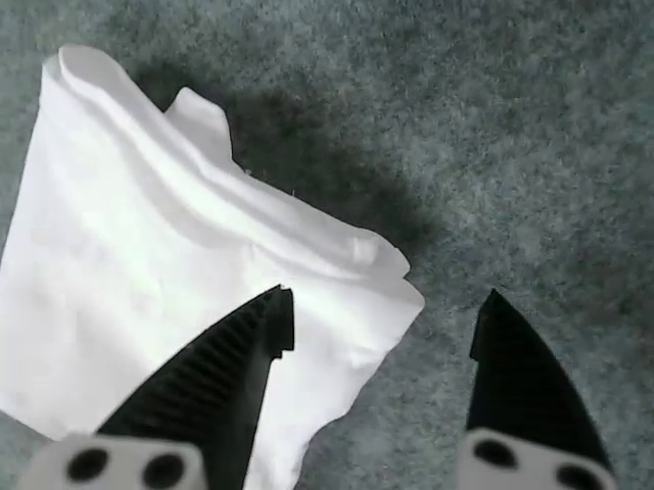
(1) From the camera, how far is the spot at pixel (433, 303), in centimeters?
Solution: Approx. 18.0 cm
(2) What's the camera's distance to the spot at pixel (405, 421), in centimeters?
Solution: Approx. 19.6 cm
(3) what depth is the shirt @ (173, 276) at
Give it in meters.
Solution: Approx. 0.190 m
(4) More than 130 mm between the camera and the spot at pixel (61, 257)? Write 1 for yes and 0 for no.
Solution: 1
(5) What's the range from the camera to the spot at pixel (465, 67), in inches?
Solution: Approx. 6.2 in
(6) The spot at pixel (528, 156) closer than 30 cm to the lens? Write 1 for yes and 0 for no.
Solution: 1
